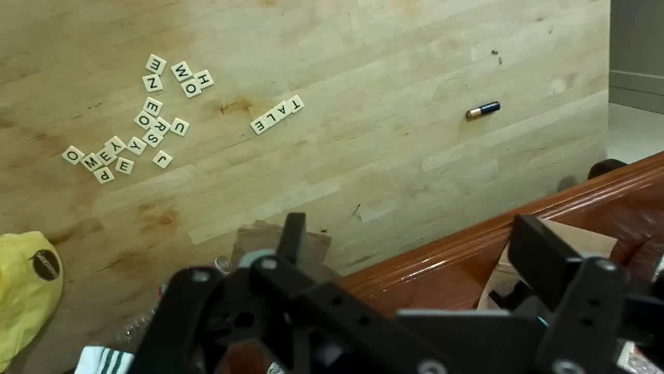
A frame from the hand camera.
camera range to the spot at (167, 103)	48.3 cm
the spot at (160, 255) camera range	56.1 cm
dist the spot at (377, 169) to the spot at (160, 255)	34.8 cm
depth at the spot at (87, 140)	47.9 cm
nearer of the spot at (249, 301) and the spot at (343, 227)	The spot at (249, 301)
sensor-to-spot at (350, 326) distance	8.3 cm
